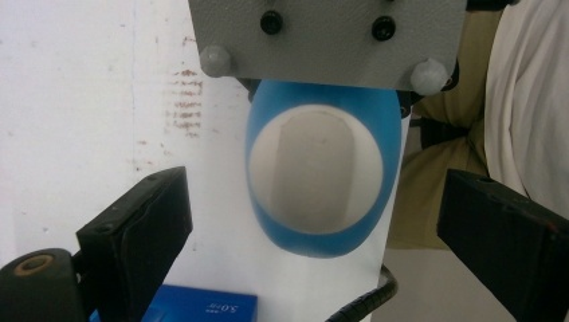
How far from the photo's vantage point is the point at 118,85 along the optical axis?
12.50 inches

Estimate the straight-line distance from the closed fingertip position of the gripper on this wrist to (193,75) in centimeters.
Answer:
24.5

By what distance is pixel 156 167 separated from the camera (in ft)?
1.09

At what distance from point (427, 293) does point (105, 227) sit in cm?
118.9

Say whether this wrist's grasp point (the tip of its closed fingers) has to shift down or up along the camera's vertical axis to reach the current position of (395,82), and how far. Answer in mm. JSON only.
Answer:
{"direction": "up", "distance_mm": 22}

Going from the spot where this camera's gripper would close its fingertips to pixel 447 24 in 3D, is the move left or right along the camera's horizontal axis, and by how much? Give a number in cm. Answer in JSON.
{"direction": "right", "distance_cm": 1.8}

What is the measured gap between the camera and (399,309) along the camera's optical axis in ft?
3.43

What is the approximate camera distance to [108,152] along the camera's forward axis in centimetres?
33.3

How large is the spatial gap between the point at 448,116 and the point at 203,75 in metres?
0.36

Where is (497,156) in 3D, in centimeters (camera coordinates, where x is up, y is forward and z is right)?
(0.7, 37.2, 27.4)

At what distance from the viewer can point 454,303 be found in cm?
103.0

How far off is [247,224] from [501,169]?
12.93 inches

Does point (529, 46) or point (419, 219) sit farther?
point (419, 219)

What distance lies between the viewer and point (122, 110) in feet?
1.06

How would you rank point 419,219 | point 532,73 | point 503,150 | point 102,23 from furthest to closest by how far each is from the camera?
point 419,219 → point 503,150 → point 532,73 → point 102,23

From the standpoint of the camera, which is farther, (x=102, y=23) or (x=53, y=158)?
(x=53, y=158)

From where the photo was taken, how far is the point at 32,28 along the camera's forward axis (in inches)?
12.29

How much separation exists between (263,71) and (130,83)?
0.31 metres

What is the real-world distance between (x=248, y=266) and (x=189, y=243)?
2.97 inches

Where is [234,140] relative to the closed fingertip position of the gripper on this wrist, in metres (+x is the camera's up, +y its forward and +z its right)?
(0.031, 0.207, -0.065)

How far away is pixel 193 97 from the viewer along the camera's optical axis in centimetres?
31.5

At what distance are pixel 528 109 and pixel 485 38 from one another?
0.10 m

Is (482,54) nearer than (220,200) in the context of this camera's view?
No

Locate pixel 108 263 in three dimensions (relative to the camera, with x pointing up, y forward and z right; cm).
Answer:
(-2.5, 7.1, -4.4)

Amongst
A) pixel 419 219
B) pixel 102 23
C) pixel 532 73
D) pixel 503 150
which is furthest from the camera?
pixel 419 219

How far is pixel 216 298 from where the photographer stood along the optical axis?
1.130ft

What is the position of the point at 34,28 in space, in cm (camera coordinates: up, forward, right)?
(14.3, 31.2, -27.0)
